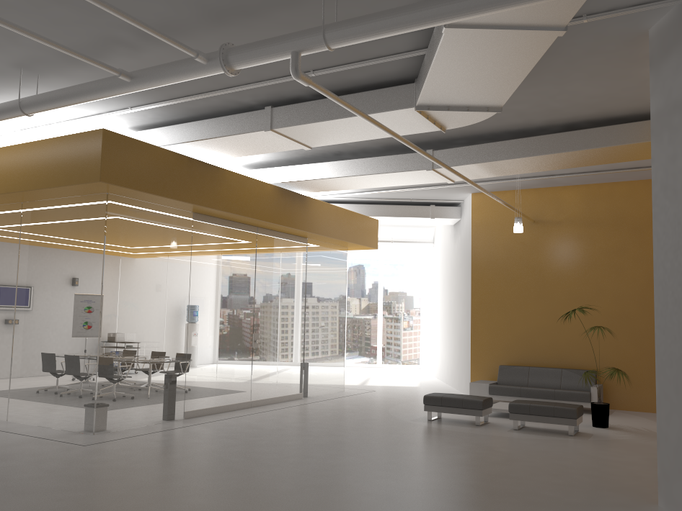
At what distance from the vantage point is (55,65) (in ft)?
24.6

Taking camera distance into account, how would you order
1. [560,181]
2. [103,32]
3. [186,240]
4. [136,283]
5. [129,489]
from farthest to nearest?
[560,181]
[186,240]
[136,283]
[103,32]
[129,489]

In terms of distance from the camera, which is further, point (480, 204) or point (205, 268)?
point (480, 204)

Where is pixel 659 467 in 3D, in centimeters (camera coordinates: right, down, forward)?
(290, 193, 582)

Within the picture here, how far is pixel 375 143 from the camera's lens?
412 inches

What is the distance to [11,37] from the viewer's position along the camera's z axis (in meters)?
6.74

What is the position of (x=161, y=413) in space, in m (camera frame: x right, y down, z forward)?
(-2.70, 2.37, 9.55)

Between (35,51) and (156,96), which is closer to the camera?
(35,51)

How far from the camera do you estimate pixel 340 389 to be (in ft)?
46.9

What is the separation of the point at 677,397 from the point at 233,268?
293 inches

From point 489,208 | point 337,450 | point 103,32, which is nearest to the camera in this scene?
point 103,32

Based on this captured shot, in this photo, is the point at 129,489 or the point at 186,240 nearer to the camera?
the point at 129,489

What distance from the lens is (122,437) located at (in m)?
8.34

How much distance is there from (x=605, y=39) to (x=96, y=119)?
701 cm

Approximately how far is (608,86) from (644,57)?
0.85m

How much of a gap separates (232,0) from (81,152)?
11.8 ft

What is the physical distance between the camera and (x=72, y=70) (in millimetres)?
7612

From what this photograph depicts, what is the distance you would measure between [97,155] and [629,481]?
23.9ft

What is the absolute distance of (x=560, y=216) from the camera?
13.3 meters

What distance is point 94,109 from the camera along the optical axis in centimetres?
904

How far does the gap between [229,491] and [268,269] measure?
6.44 meters

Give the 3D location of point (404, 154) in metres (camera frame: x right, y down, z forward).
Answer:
(1.03, -1.63, 10.34)

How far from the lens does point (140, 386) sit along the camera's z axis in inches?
363
